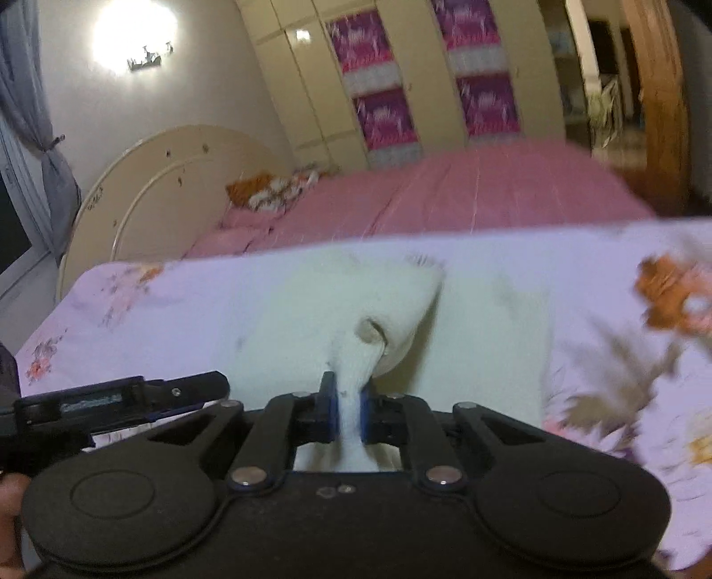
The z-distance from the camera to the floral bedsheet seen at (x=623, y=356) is 0.6 ft.
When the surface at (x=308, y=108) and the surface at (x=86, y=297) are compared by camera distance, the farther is the surface at (x=308, y=108).
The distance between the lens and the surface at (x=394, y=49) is 5.6 ft.
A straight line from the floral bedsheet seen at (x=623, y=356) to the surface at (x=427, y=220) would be 2.9 ft long.
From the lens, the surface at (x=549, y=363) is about 0.7 ft away.
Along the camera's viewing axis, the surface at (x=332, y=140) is 7.5 ft out.
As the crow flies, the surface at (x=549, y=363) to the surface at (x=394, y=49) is 7.6 ft.
